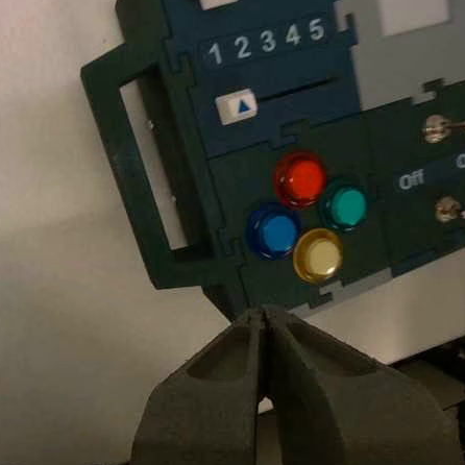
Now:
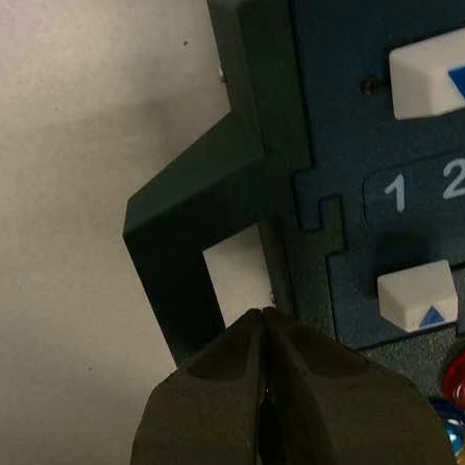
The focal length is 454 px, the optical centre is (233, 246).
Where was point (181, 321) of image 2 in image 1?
[114, 126]
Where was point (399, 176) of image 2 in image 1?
[215, 44]
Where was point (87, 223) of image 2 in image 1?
[43, 159]
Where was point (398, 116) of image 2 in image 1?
[204, 7]
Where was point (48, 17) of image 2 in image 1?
[24, 24]
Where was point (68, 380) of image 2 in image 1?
[23, 303]
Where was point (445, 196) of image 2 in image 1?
[239, 56]
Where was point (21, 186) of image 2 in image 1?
out of view
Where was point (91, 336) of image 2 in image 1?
[43, 257]
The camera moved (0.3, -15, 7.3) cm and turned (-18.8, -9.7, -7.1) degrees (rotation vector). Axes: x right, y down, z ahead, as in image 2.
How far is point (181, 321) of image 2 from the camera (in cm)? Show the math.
Same point in image 1: (114, 126)
Lens distortion: small
Without the rotation = (114, 126) rotated by (18.8, 9.7, 7.1) degrees = (209, -61)
Shift in y = -61 - 321 = -382 px
Pixels from centre = -61 - 246 = -307 px
Depth = (focal length · move down - pixels from centre · move ahead) / shift = (454 · (-15) - (-307) · 7.3) / (-382) = (-6810 - (-2241.1)) / (-382) = -4568.9 / (-382) = 12.0 cm
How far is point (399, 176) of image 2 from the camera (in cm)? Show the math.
Same point in image 1: (215, 44)
Lens distortion: small
Without the rotation = (215, 44) rotated by (18.8, 9.7, 7.1) degrees = (341, -175)
Shift in y = -175 - 176 = -351 px
Pixels from centre = -175 - 246 = -421 px
Depth = (focal length · move down - pixels from centre · move ahead) / shift = (454 · (-15) - (-421) · 7.3) / (-351) = (-6810 - (-3073.3)) / (-351) = -3736.7 / (-351) = 10.6 cm
